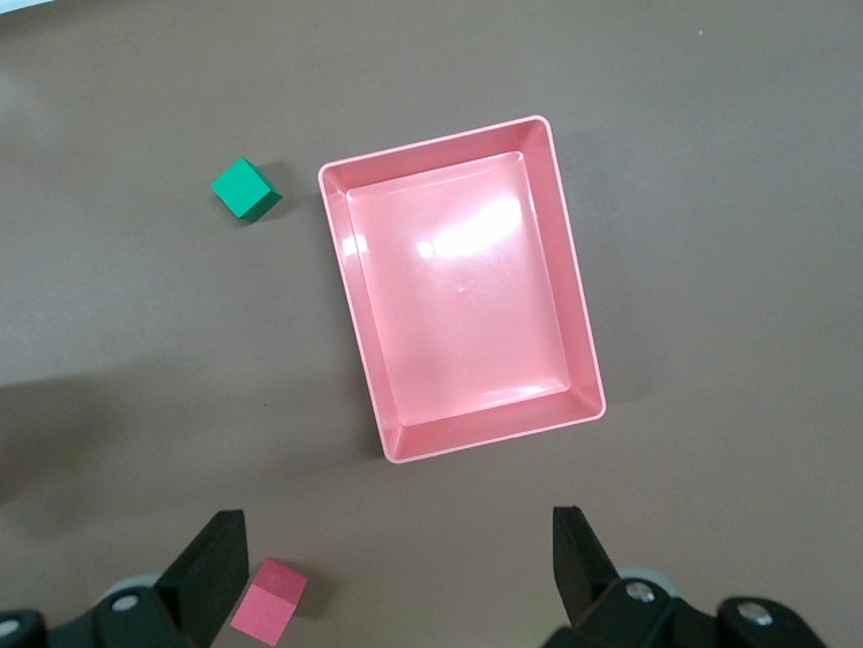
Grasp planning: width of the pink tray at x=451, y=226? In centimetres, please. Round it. 24
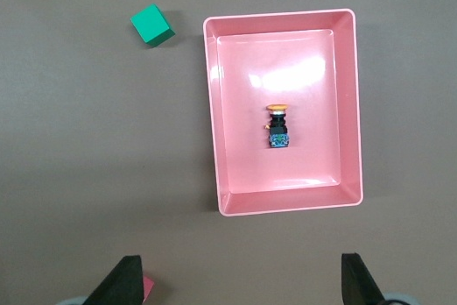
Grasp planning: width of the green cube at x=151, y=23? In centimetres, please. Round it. 5
